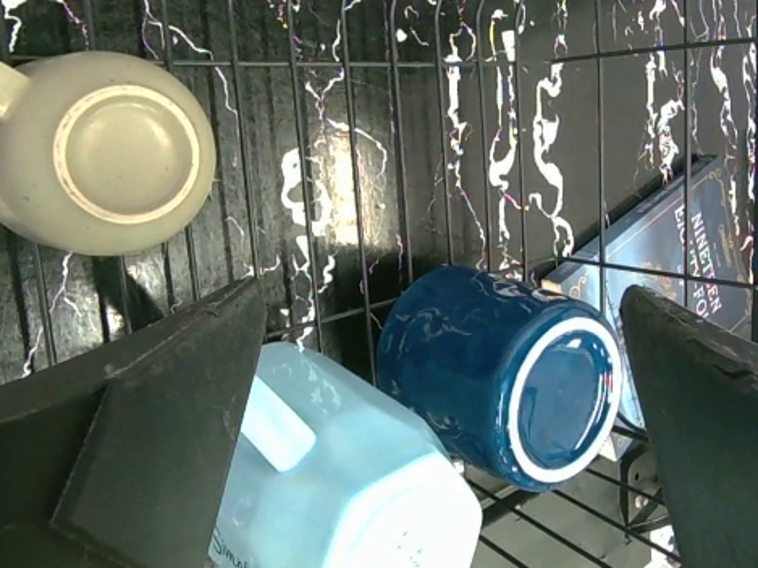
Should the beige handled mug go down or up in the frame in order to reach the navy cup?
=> down
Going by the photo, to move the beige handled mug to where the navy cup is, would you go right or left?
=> right
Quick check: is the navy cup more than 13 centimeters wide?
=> no
